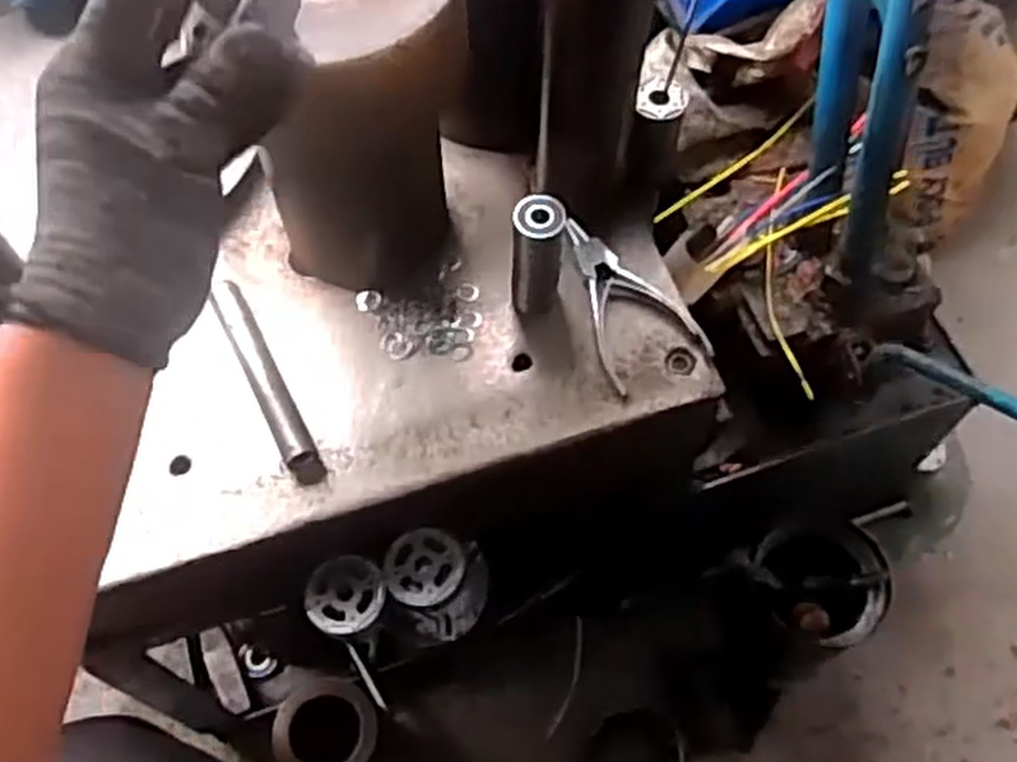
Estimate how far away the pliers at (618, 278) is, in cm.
63.7
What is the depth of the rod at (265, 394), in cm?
60.9
